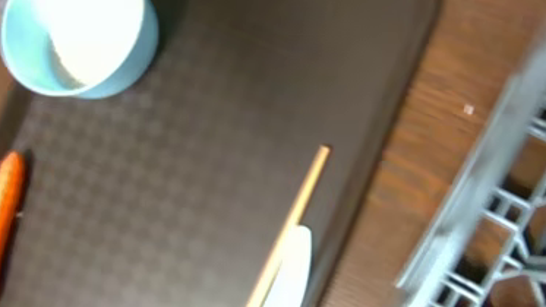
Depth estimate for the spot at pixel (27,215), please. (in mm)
387 mm
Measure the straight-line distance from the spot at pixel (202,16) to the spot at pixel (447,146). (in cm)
21.3 cm
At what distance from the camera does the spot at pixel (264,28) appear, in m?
0.371 m
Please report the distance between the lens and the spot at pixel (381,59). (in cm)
34.4 cm
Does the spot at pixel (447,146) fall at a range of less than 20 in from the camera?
yes
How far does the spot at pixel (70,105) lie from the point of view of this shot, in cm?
39.9 cm
